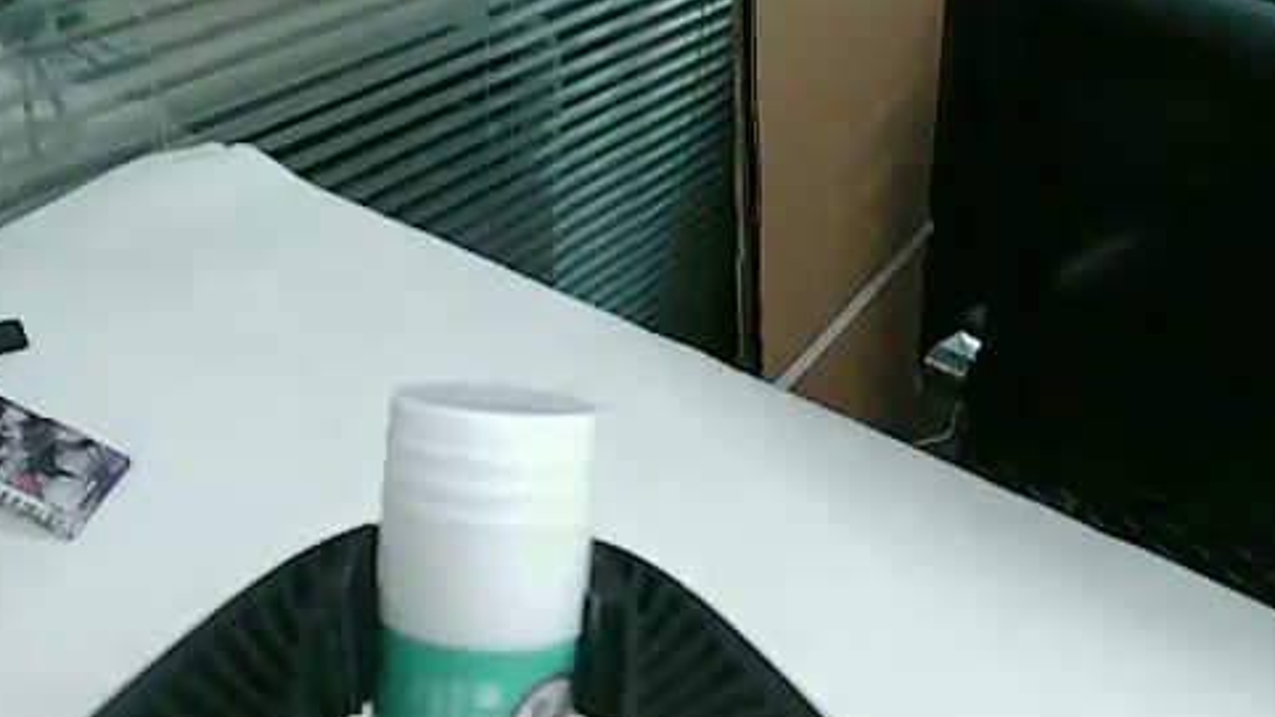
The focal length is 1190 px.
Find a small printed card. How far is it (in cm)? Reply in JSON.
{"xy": [33, 466], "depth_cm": 50.6}
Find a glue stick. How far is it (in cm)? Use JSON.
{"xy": [485, 466], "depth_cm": 12.1}
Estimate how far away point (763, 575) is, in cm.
49.0
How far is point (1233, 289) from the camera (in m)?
0.533
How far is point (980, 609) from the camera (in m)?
0.474
